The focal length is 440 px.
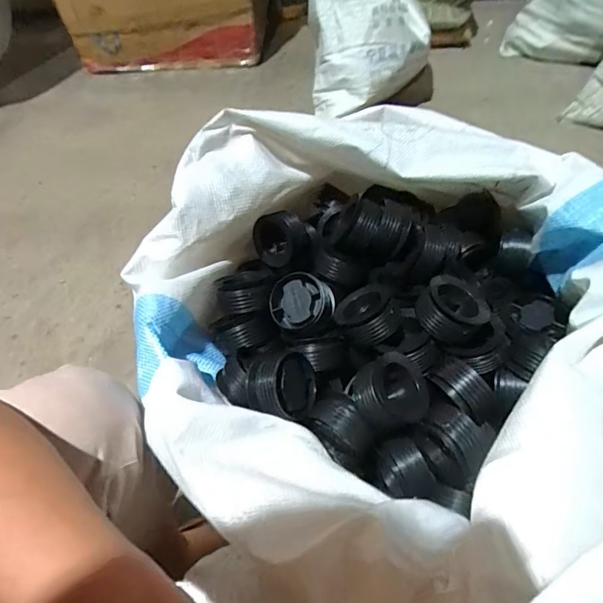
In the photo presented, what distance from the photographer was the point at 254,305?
440mm

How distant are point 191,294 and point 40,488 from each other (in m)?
0.217

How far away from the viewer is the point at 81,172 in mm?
1235

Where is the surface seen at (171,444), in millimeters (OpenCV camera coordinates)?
(-92, 100, 309)

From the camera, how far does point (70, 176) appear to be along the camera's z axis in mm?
1249

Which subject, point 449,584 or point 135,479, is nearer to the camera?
point 449,584

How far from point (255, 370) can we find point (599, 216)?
333mm

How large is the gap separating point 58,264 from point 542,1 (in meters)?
1.509

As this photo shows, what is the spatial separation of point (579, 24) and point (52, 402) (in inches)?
63.10

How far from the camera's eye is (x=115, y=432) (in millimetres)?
315

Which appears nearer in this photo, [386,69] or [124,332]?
[124,332]

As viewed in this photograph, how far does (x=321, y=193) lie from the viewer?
54.9cm

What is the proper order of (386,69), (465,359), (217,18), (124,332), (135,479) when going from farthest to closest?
1. (217,18)
2. (386,69)
3. (124,332)
4. (465,359)
5. (135,479)

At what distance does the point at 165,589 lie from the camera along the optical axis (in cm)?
21.4

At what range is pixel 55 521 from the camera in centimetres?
22.1

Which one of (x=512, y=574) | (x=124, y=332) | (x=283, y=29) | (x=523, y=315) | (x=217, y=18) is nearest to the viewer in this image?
(x=512, y=574)

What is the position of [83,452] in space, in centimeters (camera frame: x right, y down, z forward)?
(-14.7, 10.1, 29.5)

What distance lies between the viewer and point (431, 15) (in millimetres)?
1335

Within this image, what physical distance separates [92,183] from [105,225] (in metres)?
0.181

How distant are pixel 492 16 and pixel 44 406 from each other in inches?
71.67

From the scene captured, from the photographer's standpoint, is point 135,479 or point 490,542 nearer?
point 490,542

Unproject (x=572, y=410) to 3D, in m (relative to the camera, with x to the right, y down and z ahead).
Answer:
(0.194, 0.077, 0.313)

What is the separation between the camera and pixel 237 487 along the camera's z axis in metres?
0.303
